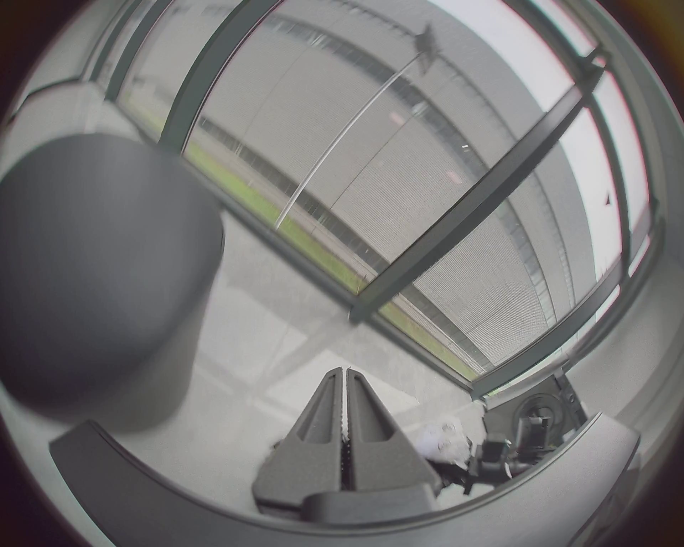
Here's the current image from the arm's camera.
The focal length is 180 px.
the point at column 408, row 348 depth (from camera):
115 centimeters.
the point at column 242, row 350 to the point at column 508, row 318 straight line:
154 centimeters.
the point at column 508, row 318 z distance from camera:
99 centimeters.
larger camera distance the point at column 334, row 223 or the point at column 372, row 184:
The point at column 334, row 223.
dist the point at column 334, row 223 to the point at column 176, row 229:
81 centimeters.
